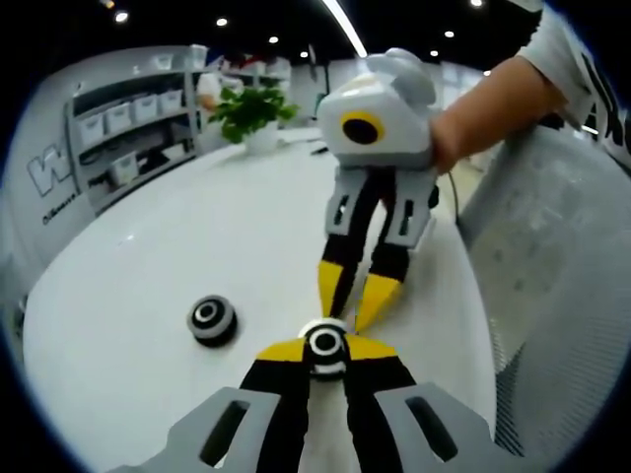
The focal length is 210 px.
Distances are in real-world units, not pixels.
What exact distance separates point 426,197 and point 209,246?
10.00 inches

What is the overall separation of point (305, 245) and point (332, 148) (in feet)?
0.402

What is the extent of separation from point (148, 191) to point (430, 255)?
36.01 inches

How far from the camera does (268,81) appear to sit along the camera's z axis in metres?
3.143

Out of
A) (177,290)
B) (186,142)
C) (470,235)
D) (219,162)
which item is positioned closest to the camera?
(177,290)

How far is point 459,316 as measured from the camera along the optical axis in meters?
0.141

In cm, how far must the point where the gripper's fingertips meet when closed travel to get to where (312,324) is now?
2.3

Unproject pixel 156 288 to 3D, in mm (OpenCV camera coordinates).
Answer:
(-197, 55, 187)

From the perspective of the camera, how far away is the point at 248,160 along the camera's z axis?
2.276ft

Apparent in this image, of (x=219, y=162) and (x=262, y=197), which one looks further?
(x=219, y=162)

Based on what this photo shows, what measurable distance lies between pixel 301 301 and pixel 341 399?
0.090 metres

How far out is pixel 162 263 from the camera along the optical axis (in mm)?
225

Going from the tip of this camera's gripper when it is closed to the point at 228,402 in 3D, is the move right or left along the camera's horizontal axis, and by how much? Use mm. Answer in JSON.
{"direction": "left", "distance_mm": 36}

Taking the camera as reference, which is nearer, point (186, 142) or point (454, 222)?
point (454, 222)

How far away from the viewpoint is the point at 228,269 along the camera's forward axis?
0.212m

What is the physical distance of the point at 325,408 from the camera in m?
0.099

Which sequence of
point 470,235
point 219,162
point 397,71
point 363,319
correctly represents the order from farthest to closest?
point 219,162
point 470,235
point 363,319
point 397,71

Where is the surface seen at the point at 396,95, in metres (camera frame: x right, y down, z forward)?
(0.044, -0.086, 0.095)

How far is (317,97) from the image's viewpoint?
1685 millimetres

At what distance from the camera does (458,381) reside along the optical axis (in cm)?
9.7

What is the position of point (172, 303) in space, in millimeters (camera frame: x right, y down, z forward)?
(-157, 64, 171)

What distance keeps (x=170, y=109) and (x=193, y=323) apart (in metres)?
2.450

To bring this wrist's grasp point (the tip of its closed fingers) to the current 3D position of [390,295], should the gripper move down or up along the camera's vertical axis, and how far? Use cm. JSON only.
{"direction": "up", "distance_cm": 2.3}

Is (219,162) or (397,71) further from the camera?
(219,162)

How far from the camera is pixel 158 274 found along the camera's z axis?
0.681 feet

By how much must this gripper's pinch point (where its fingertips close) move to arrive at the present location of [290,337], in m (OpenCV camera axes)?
(-0.028, 0.013, 0.029)

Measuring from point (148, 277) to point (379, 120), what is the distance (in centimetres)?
30.3
